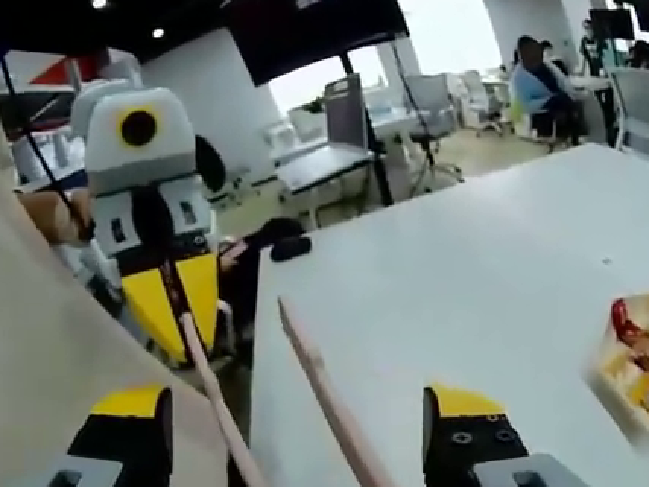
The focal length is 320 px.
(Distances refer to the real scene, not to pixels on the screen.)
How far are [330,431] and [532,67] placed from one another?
267.1 centimetres

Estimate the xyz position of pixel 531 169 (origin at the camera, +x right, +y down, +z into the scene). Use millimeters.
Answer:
(595, -206, 766)

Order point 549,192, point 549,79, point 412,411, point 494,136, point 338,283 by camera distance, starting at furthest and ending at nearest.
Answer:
point 494,136 > point 549,79 > point 549,192 > point 338,283 > point 412,411

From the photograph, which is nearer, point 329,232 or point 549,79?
point 329,232

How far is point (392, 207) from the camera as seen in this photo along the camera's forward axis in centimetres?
80.7

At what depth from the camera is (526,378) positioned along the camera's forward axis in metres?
0.293

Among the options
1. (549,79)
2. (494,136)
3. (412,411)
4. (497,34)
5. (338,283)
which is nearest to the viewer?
(412,411)

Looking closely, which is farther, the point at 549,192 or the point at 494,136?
the point at 494,136

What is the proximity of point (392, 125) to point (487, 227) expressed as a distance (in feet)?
5.633

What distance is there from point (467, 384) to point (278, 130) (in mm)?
2560

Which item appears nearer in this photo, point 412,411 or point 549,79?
point 412,411

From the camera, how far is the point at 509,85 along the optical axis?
10.490ft

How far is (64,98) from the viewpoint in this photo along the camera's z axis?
1522 millimetres

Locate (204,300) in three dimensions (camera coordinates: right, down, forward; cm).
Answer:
(-6.6, 3.2, 16.8)

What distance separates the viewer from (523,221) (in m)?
0.565

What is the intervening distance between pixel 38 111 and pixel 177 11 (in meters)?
2.657

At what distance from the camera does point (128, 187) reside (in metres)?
0.179

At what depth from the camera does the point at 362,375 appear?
0.383 meters

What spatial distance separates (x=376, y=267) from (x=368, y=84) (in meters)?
4.493

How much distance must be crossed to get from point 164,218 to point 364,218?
2.131 ft

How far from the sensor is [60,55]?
2.049 metres

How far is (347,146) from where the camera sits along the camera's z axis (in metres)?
1.025

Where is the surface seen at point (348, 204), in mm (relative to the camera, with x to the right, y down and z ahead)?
(228, -360, 2980)
